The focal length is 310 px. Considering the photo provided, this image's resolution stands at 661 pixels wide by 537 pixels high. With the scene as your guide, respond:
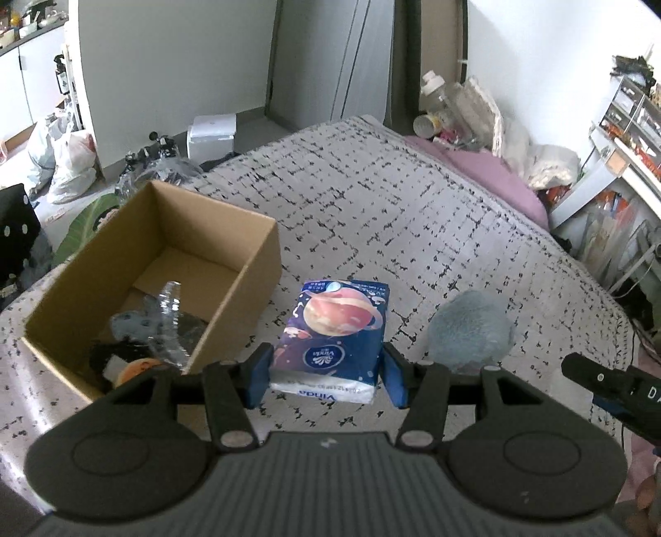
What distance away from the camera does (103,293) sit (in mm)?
242

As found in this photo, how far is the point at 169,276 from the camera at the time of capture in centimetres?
30.2

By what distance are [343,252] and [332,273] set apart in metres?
0.038

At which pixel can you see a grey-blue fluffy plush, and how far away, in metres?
(471, 331), 0.239 metres

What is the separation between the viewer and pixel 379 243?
0.387 metres

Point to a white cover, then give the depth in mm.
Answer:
(393,231), 404 mm

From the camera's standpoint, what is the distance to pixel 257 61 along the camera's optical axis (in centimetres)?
120.4

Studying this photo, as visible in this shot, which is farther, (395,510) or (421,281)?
(421,281)

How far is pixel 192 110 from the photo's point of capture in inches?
45.19

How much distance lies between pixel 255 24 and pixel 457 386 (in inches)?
61.28

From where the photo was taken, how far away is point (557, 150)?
1.917ft

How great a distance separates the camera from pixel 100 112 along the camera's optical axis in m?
0.805

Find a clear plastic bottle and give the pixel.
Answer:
(167, 314)

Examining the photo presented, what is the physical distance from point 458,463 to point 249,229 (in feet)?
0.818

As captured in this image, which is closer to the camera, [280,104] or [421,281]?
[421,281]

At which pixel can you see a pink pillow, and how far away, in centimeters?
[488,178], 55.2 centimeters

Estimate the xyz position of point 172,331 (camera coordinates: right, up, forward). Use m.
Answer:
(-0.118, -0.042, 0.211)

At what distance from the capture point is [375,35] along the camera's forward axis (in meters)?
0.885

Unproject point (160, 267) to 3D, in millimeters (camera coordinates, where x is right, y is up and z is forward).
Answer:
(-186, 10, 307)

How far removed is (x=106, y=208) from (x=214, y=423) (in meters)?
1.208

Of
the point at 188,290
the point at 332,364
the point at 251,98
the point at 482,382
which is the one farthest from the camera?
the point at 251,98

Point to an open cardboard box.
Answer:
(231, 289)

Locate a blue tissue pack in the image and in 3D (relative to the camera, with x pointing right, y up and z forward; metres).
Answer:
(335, 331), at (0.004, -0.025, 0.139)
